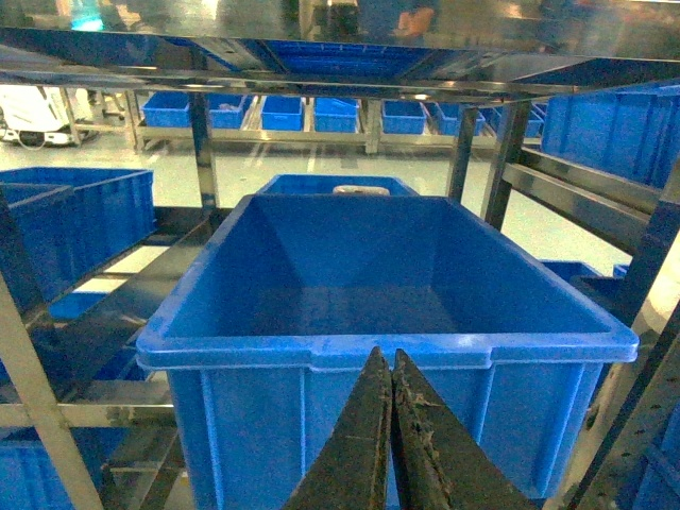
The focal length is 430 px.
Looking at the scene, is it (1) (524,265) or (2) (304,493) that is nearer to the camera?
(2) (304,493)

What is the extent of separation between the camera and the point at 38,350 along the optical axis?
439mm

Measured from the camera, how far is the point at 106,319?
0.591 metres

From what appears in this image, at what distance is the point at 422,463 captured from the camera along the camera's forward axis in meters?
0.069

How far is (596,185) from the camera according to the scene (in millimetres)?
769

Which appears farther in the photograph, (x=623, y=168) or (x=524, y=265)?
(x=623, y=168)

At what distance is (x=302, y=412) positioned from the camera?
296 mm

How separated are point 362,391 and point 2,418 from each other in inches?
22.65

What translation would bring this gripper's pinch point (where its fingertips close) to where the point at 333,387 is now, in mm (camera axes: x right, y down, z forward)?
(-19, 61, 186)

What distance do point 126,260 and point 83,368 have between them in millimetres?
602

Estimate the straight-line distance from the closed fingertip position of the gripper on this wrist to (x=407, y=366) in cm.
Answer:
1.1

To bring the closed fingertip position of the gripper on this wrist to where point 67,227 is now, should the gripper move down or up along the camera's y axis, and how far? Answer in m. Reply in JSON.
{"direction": "up", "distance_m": 0.085}

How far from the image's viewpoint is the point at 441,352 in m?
0.277

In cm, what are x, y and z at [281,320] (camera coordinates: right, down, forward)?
(-10.4, 8.9, 66.4)

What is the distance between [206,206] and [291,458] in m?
0.936

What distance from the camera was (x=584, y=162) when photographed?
0.963 m

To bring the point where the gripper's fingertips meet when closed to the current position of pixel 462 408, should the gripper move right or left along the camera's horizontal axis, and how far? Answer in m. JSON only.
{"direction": "right", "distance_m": 0.074}

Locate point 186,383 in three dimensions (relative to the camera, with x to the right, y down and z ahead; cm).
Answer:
(-10.8, 8.0, 28.4)

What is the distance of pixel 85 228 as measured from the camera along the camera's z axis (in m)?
0.810

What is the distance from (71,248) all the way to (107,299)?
237mm

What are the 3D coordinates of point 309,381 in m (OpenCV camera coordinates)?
(-0.026, 0.080, 0.286)

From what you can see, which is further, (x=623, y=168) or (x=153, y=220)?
(x=153, y=220)

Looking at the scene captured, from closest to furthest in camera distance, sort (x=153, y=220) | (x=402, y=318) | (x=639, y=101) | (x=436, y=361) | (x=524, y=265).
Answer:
(x=436, y=361), (x=524, y=265), (x=402, y=318), (x=639, y=101), (x=153, y=220)

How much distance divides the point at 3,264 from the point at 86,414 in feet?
0.631

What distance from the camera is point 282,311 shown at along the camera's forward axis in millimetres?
687

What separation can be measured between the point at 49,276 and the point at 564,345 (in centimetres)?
74.8

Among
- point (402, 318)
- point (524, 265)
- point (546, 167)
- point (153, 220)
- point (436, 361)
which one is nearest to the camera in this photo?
point (436, 361)
